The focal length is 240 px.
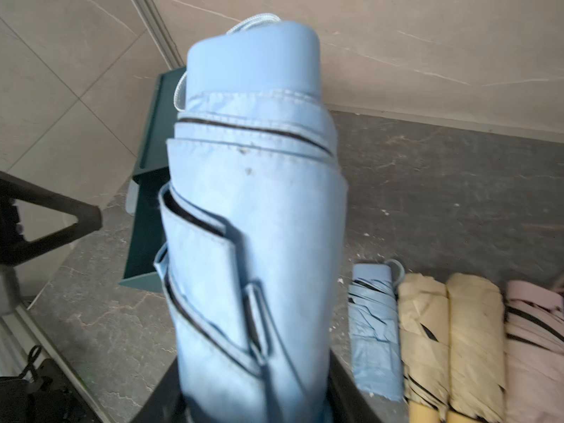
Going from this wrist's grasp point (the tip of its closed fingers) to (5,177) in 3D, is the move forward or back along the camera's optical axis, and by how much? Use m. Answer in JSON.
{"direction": "forward", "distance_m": 0.048}

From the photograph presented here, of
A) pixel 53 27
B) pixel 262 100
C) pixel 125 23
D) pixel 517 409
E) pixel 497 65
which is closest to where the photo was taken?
pixel 262 100

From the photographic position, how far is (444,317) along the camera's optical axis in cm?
31.8

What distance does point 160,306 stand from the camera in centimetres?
43.4

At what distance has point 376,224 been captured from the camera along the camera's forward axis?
43.8 centimetres

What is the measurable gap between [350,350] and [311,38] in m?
0.384

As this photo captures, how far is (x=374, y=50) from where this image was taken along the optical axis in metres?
0.472

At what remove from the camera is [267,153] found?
0.201 ft

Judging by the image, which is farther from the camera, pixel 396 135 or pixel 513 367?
pixel 396 135

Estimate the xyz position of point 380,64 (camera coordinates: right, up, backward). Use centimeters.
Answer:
(19.3, 27.2, -48.9)

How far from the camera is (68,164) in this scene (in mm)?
546

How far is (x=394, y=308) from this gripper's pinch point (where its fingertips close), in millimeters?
304

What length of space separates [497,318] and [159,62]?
0.909m

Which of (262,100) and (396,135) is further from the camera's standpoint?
(396,135)

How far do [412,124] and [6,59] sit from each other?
0.819m

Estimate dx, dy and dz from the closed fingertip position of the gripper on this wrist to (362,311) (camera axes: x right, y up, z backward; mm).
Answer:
(117, -81, -254)

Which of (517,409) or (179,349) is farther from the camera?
(517,409)

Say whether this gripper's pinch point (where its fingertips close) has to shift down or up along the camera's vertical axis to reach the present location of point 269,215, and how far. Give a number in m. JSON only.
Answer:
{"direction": "up", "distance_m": 0.050}

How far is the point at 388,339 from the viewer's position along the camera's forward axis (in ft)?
1.059

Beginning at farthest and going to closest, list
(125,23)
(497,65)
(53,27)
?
(125,23), (53,27), (497,65)

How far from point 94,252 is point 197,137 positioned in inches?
24.79

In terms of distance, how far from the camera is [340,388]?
0.247ft

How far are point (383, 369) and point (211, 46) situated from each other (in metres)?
0.364

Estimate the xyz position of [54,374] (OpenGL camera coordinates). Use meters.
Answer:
(-0.421, -0.281, -0.400)

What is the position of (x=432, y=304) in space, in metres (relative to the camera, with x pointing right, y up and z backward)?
(0.187, -0.108, -0.315)

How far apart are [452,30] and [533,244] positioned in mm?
328

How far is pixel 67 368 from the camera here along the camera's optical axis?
0.410 meters
